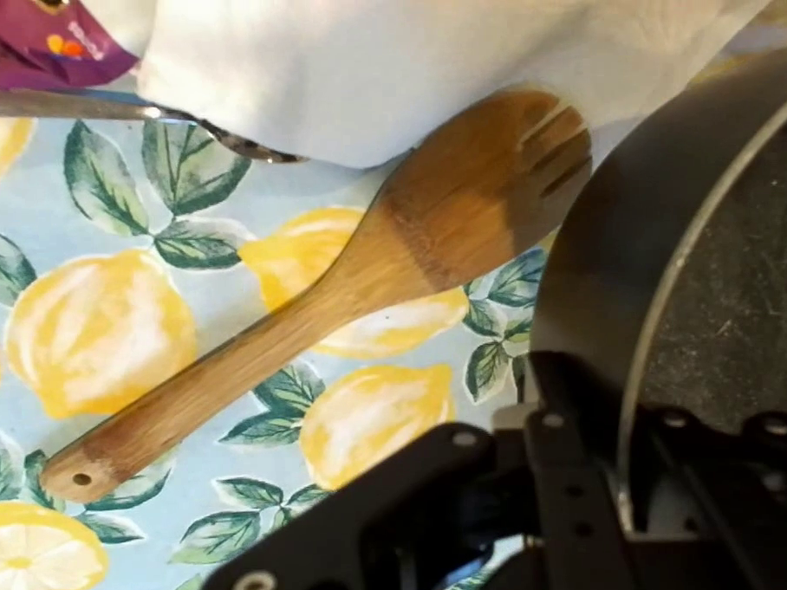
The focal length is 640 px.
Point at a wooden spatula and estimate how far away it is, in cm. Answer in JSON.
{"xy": [313, 304], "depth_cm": 25.6}
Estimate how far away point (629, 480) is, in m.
0.127
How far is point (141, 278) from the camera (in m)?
0.244
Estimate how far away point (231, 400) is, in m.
0.274
